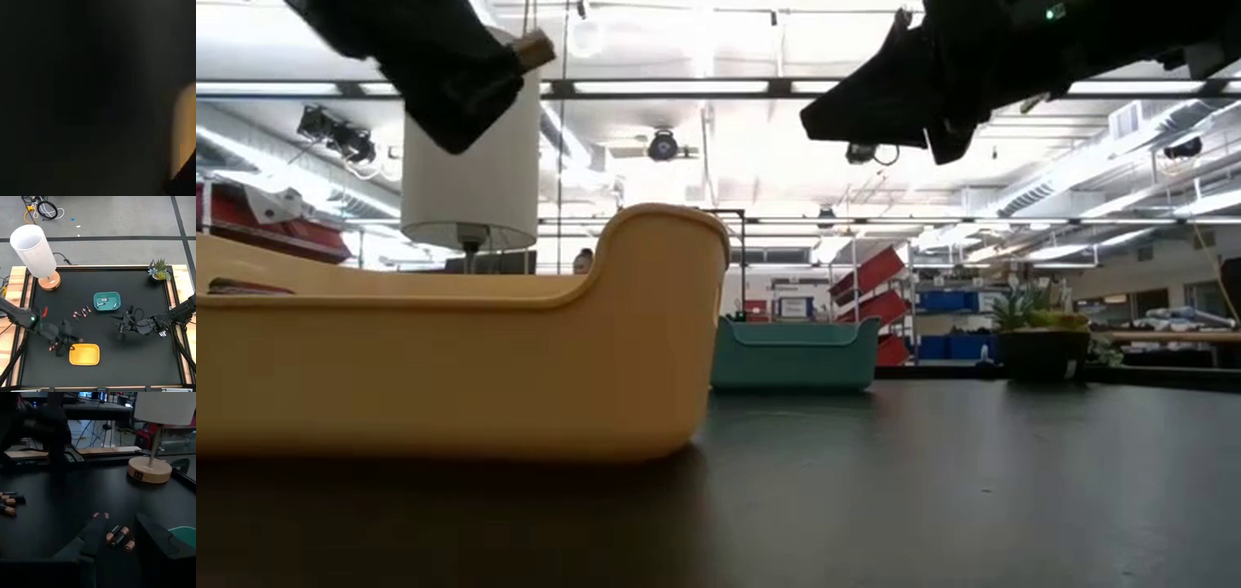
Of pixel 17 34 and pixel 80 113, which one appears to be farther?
pixel 17 34

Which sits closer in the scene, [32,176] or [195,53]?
[32,176]

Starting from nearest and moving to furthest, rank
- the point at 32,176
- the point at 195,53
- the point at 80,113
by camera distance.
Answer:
the point at 32,176
the point at 80,113
the point at 195,53

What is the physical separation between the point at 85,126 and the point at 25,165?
48 mm

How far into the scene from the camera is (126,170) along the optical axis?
263 millimetres

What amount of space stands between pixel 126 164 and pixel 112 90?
0.07m

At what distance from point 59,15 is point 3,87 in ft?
0.28

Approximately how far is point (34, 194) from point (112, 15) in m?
0.17

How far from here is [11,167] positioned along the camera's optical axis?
267 mm

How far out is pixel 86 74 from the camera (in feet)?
1.01

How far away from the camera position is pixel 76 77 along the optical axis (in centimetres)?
30.6

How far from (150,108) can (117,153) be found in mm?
46

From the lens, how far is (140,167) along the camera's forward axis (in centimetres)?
26.4

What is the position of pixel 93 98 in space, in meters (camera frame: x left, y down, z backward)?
(0.002, 0.000, -0.296)

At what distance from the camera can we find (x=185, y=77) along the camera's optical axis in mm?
307

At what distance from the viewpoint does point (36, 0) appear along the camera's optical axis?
0.35 meters

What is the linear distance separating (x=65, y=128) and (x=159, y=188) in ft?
0.27

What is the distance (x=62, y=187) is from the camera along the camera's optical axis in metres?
0.26

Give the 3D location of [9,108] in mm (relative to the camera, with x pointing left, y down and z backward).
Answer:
(61, 7, -292)

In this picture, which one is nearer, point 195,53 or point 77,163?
point 77,163

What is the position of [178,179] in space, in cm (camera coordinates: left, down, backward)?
(-1.8, 1.8, -8.0)

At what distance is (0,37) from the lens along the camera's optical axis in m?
0.33

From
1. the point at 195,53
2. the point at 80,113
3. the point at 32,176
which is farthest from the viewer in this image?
the point at 195,53
